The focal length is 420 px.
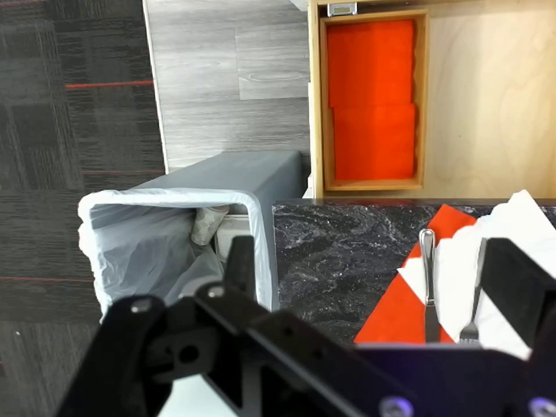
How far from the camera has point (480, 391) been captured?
82 mm

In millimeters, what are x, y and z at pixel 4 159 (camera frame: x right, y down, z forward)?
(-1065, -191, 1695)

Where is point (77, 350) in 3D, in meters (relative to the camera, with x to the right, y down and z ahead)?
(-0.891, 0.630, 1.917)

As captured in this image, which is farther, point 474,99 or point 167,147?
point 167,147

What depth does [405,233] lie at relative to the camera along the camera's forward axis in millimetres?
581

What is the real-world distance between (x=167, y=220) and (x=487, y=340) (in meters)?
0.814

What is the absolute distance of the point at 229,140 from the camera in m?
1.495

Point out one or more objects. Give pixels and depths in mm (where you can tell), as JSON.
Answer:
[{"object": "knife", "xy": [428, 263], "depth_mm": 584}, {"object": "red napkin", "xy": [395, 315], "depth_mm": 619}, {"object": "drawer", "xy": [508, 116], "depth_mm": 650}, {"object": "white napkin", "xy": [531, 232], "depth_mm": 543}, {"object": "fork", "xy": [477, 289]}, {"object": "bin", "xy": [259, 232]}]

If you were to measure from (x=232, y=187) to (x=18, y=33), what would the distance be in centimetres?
120.6

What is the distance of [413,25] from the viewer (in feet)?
2.049

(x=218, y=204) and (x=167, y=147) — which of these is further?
(x=167, y=147)

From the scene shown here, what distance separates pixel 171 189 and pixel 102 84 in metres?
0.883

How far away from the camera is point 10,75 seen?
5.188 ft

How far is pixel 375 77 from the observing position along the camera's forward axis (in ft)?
2.159

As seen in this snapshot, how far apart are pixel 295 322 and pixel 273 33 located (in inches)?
54.76

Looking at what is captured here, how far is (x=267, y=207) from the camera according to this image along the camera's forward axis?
87.9 centimetres

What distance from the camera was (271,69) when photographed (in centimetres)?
139.2
